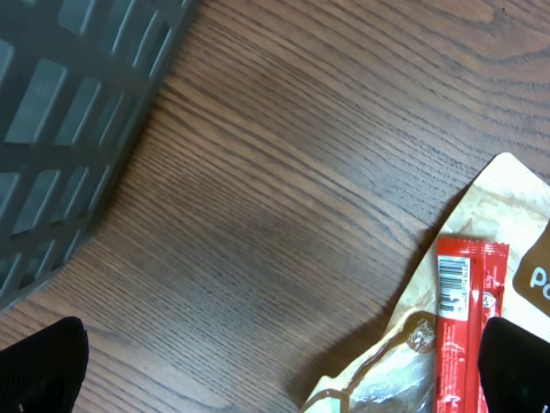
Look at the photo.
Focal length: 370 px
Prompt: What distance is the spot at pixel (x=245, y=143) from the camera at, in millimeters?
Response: 225 millimeters

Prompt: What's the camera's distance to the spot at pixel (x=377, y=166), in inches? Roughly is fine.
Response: 9 inches

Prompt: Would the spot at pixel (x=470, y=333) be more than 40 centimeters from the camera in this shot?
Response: No

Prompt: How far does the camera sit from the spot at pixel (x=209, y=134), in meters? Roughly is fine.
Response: 0.23 meters

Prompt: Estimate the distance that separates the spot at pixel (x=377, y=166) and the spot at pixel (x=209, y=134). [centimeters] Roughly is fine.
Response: 10 centimeters

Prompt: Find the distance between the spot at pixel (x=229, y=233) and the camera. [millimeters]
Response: 231 millimeters

